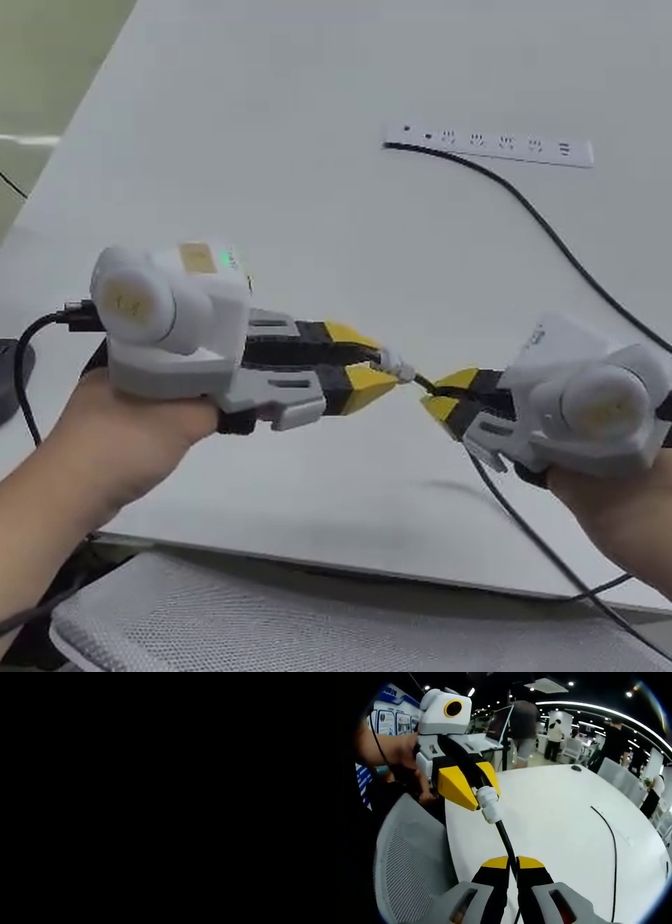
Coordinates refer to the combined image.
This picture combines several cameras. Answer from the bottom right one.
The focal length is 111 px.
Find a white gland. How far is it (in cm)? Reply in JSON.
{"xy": [489, 804], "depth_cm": 9.1}
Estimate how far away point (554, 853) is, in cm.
25.6
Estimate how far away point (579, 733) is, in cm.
255.2
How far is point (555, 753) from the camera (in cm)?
318.2
